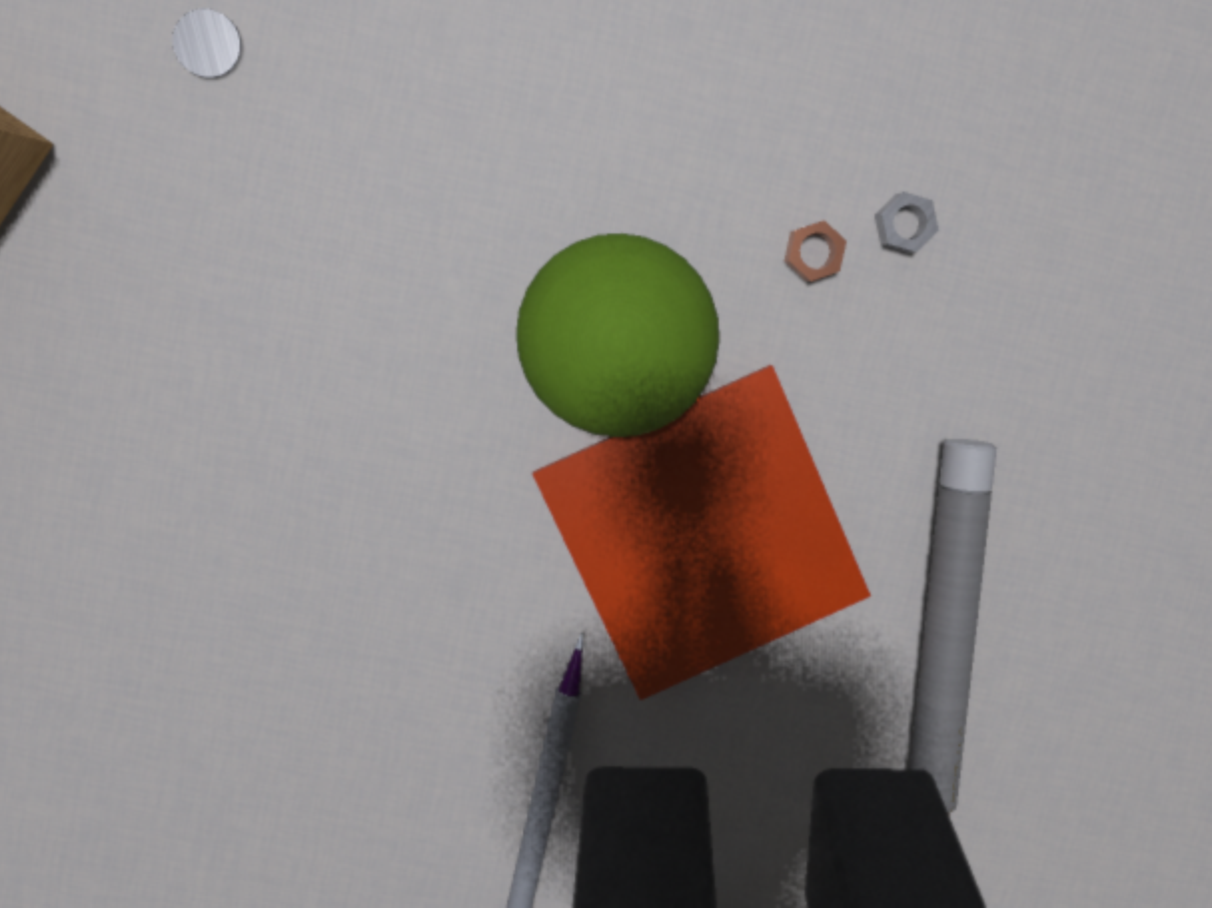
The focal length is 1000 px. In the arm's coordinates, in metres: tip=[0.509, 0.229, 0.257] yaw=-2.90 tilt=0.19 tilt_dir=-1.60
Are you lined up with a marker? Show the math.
Marker: at (953, 611)
Spot straight below the gripper: (640, 432)
Error right in the picture ~ 0.098 m
Error up in the picture ~ -0.054 m
Picture right, in the arm's axes = (cos(yaw), sin(yaw)) = (cos(-2.90), sin(-2.90)) = (-0.971, -0.239)
Picture up, in the arm's axes = (-sin(yaw), cos(yaw)) = (0.239, -0.971)
Move = error right * picture right + error up * picture up = 0.098 * (-0.971, -0.239) + (-0.054) * (0.239, -0.971) = (-0.108, 0.029) m
New position = tip + move = (0.509, 0.229) + (-0.108, 0.029) = (0.401, 0.258) m
Distance to move = sqrt((-0.108)**2 + 0.029**2) = 0.112 m
Lined up (within 0.02 m)? 0.112 >= 0.02, so no
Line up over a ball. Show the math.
Ball: at (617, 334)
Spot straight below the gripper: (640, 432)
Error right in the picture ~ -0.008 m
Error up in the picture ~ 0.033 m
Picture right, in the arm's axes = (cos(yaw), sin(yaw)) = (cos(-2.90), sin(-2.90)) = (-0.971, -0.239)
Picture up, in the arm's axes = (-sin(yaw), cos(yaw)) = (0.239, -0.971)
Move = error right * picture right + error up * picture up = -0.008 * (-0.971, -0.239) + 0.033 * (0.239, -0.971) = (0.016, -0.030) m
New position = tip + move = (0.509, 0.229) + (0.016, -0.030) = (0.525, 0.199) m
Distance to move = sqrt(0.016**2 + (-0.030)**2) = 0.034 m
Already lined up (within 0.02 m)? 0.034 >= 0.02, so no
